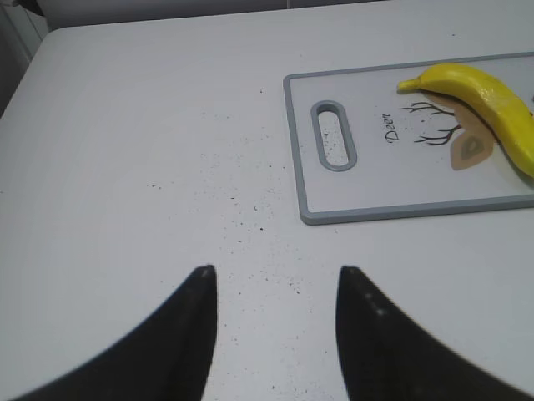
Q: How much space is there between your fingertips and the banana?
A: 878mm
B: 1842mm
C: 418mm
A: C
